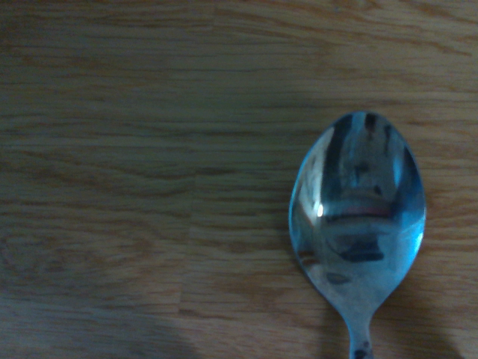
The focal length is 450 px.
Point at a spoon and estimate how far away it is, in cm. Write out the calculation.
Pixel: (357, 211)
Endpoints: (290, 205), (414, 258)
Size in the image = √((414 − 290)² + (258 − 205)²) = 135 px
True size ≈ 4.5 cm
Depth = focal length × true size / size in the image = 450 × 4.5 / 135 = 15.0 cm
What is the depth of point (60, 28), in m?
0.19
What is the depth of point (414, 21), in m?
0.19
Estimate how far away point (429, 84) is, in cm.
18.2
